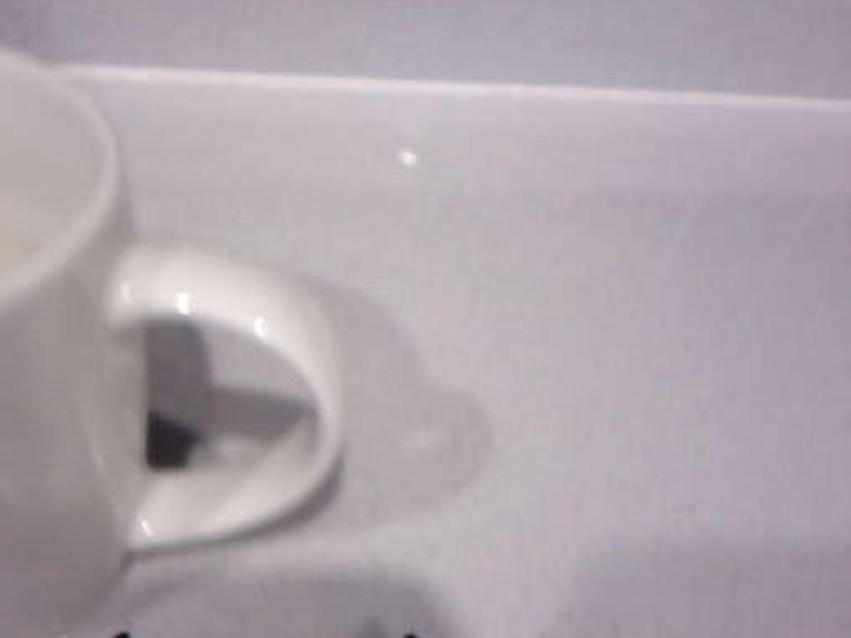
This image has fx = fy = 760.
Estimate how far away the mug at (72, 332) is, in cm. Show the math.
True size ≈ 10.1 cm
Endpoints: (72, 86), (72, 620)
Size in pixels = 620 - 86 = 534 px
Distance = focal length × true size / size in pixels = 760 × 10.1 / 534 = 14.4 cm
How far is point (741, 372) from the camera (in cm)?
23.6
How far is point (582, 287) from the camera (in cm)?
26.0
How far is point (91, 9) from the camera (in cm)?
31.2
